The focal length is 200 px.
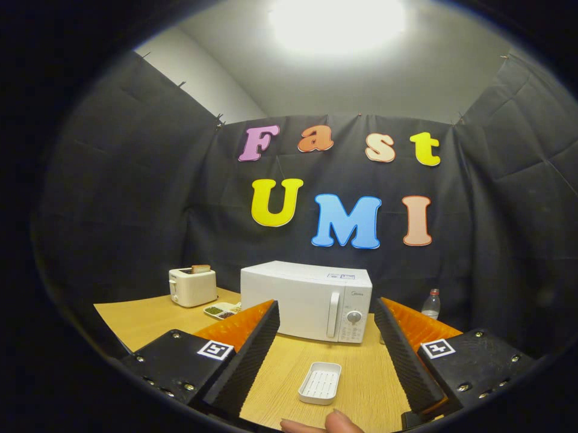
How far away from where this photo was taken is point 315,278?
1.722ft

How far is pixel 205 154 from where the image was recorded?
128.5 centimetres

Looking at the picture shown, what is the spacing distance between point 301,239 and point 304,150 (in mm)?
599

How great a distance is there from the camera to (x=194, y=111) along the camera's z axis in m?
1.115

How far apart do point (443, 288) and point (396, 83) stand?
2.402m

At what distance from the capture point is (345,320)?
44.5 cm

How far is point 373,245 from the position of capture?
33.76 inches

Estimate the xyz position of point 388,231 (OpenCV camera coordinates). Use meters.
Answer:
(0.470, 0.083, 0.856)

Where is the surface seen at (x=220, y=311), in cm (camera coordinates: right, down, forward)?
(-28.3, 40.6, 64.5)

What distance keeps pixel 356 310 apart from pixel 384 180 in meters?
0.780

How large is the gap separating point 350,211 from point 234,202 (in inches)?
26.00

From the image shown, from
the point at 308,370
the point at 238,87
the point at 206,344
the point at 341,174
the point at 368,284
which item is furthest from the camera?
the point at 238,87

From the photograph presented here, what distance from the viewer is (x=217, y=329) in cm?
9.2

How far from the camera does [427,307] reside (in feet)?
1.361

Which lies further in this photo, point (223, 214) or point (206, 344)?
point (223, 214)

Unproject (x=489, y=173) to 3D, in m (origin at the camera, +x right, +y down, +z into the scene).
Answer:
(0.941, -0.267, 0.553)

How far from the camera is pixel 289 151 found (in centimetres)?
114.6

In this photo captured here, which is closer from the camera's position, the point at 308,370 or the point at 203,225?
the point at 308,370

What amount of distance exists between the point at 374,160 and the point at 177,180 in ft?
3.898

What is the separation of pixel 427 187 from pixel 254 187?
3.173 ft

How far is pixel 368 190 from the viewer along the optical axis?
0.940 metres

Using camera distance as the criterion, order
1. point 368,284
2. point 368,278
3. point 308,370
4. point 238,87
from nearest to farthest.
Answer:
point 308,370 < point 368,284 < point 368,278 < point 238,87

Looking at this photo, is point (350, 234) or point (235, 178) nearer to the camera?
point (350, 234)
